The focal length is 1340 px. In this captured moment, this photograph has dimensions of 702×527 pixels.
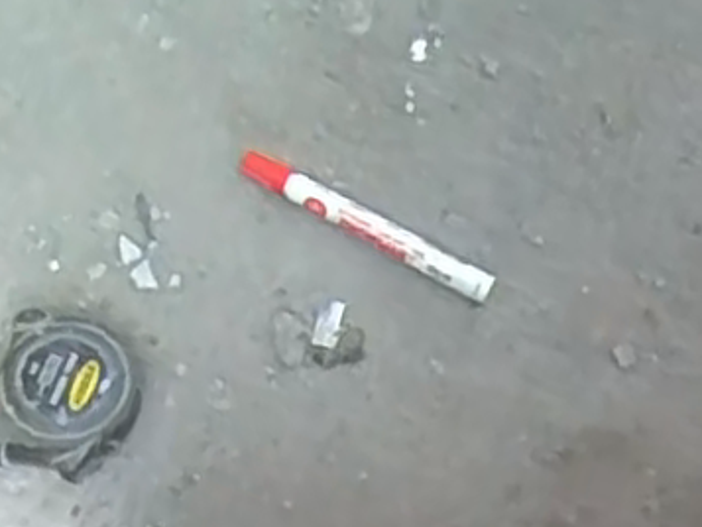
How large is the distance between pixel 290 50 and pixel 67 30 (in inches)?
5.07

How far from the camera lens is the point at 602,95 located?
0.76m

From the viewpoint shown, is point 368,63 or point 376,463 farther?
point 368,63

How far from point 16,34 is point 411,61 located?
0.23 meters

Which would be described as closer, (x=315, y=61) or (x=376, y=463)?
(x=376, y=463)

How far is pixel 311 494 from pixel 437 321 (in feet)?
0.38

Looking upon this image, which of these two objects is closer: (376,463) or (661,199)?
(376,463)

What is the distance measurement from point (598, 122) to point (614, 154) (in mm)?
21

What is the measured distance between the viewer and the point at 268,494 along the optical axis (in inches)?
25.60

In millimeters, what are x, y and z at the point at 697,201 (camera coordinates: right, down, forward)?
(188, -34, 737)

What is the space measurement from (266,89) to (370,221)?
102 mm

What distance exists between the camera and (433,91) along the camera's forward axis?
75.5 cm

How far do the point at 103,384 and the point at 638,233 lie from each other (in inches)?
11.82

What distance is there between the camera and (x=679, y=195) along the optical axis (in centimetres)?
73.9

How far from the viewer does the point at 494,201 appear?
72.8cm

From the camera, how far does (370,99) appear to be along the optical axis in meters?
0.75

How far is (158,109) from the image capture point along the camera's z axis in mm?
738

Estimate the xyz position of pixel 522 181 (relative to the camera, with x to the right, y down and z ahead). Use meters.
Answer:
(0.093, -0.044, 0.735)

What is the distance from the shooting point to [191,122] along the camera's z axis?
74.1cm

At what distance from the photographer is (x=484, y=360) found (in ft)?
2.28

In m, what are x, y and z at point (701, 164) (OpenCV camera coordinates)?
(0.192, -0.055, 0.746)
